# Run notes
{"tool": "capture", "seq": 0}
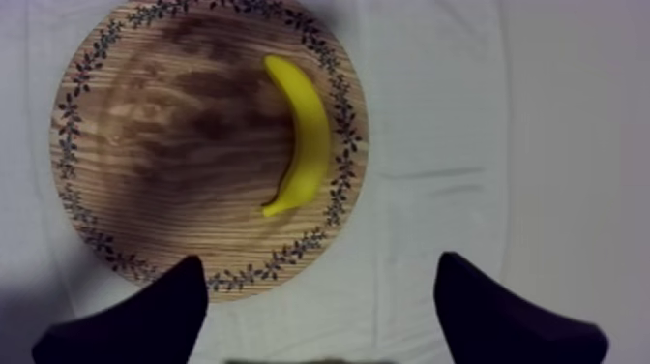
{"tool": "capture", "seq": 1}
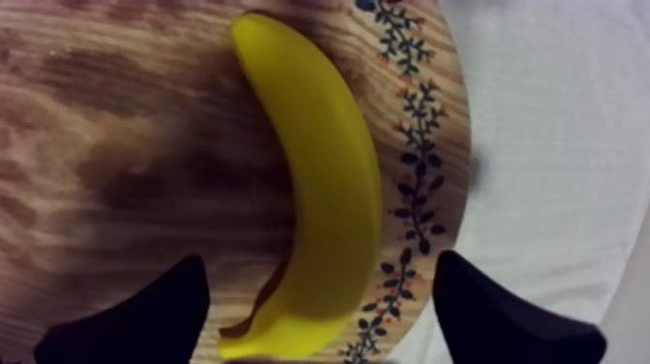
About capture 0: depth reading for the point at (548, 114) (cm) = 42.2
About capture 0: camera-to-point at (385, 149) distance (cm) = 39.4
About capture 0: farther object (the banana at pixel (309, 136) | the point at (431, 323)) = point at (431, 323)
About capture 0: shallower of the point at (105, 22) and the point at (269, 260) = point at (105, 22)
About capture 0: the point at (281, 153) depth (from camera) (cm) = 35.4
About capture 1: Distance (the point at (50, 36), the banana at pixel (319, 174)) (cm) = 12.0
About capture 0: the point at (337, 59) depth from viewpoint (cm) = 35.0
